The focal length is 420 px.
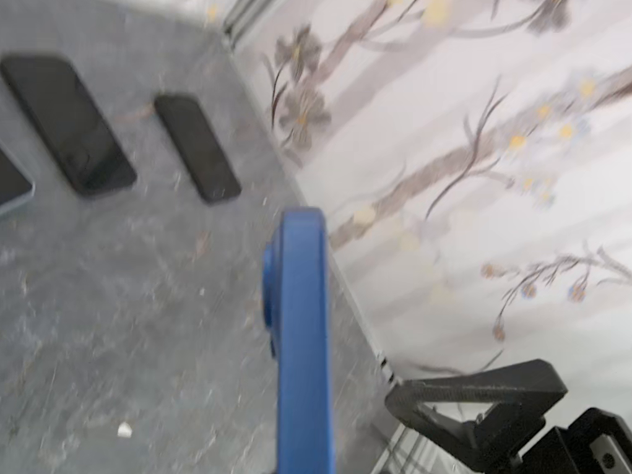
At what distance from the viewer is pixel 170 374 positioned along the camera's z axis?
1.332 ft

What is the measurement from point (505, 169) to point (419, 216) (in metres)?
0.146

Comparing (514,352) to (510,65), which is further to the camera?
(514,352)

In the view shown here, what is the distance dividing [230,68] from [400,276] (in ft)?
1.494

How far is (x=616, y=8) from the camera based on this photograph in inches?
21.37

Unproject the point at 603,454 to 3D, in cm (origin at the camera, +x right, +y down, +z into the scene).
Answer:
(12.7, 9.0, 18.1)

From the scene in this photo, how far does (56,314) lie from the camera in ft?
1.155

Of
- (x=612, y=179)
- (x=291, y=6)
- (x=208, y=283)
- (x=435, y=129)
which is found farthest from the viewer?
(x=291, y=6)

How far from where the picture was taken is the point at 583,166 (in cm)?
59.1

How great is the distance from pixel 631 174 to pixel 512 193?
143mm

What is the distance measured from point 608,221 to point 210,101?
0.599 meters

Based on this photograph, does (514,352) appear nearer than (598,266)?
No

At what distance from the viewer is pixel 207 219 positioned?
1.760ft

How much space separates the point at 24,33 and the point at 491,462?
0.561 m

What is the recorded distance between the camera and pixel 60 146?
414 mm

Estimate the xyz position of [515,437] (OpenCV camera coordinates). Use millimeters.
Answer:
(98, 92, 200)

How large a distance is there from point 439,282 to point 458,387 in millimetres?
554

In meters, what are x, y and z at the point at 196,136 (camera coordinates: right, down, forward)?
(-0.164, -0.128, 0.574)

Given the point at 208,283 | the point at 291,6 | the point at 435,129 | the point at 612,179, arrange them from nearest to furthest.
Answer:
the point at 208,283 → the point at 612,179 → the point at 435,129 → the point at 291,6

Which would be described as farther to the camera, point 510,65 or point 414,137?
point 414,137

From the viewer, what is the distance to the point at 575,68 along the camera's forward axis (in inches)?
22.62

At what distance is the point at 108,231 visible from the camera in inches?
16.68

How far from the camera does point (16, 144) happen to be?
390mm
